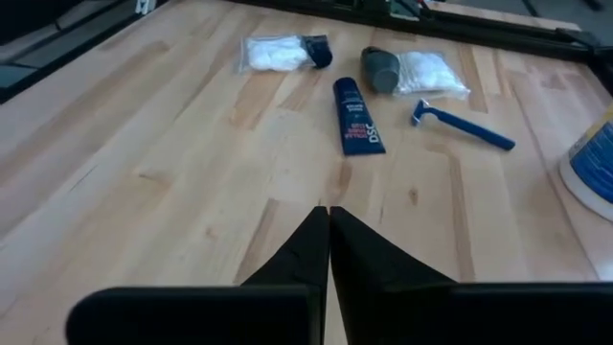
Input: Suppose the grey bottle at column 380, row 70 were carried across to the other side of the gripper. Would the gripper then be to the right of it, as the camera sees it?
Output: yes
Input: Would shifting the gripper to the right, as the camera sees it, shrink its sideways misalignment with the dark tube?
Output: yes
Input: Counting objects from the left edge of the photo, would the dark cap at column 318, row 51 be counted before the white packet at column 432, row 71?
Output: yes
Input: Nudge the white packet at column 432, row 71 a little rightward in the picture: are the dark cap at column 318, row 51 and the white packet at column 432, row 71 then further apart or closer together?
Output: further apart
